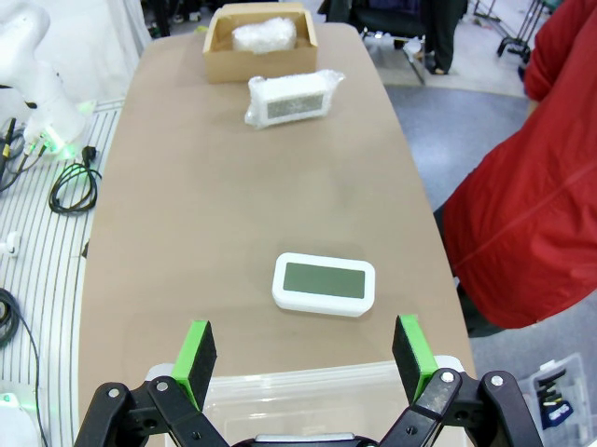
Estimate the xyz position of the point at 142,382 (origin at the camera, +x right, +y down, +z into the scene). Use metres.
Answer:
(-0.221, 0.214, 0.412)

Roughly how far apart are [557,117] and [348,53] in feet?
1.818

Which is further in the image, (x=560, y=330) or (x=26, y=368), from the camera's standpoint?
(x=560, y=330)

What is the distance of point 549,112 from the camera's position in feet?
1.291

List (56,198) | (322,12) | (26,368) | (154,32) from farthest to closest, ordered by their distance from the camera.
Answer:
(154,32) > (322,12) > (56,198) > (26,368)

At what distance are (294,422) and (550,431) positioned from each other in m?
1.551

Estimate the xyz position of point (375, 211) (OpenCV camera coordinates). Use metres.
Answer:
(0.127, -0.032, 0.557)

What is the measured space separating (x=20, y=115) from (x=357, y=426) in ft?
4.242

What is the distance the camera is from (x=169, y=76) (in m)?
0.722

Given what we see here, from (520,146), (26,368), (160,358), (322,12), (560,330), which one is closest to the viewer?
(160,358)

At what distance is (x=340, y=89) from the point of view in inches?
27.71

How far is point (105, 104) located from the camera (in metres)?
0.872

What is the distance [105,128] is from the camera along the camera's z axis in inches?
32.33

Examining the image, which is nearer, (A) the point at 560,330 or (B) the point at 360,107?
(B) the point at 360,107

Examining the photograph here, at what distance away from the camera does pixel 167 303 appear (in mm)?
471

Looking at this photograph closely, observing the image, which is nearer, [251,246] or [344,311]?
[344,311]

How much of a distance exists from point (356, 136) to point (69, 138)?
766 millimetres

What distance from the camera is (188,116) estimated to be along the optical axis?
0.653 meters

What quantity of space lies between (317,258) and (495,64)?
3017 millimetres

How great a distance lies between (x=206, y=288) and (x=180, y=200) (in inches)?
6.55

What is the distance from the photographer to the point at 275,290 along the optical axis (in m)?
0.441

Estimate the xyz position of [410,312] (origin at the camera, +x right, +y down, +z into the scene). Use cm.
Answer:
(16.5, 12.1, 47.7)

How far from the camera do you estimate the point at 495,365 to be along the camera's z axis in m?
1.293
